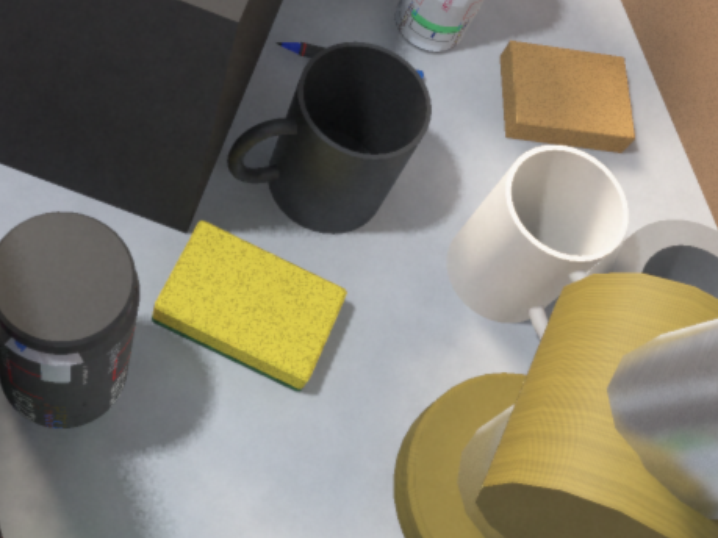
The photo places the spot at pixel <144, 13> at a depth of forty-five centimetres.
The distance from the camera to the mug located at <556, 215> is sixty-six centimetres.
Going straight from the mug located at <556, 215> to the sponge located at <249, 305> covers twenty-one centimetres.
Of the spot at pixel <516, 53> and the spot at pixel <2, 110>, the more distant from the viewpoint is the spot at pixel <516, 53>.
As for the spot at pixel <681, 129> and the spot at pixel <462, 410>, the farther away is the spot at pixel <681, 129>.
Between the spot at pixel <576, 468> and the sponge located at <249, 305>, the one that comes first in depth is the spot at pixel <576, 468>.
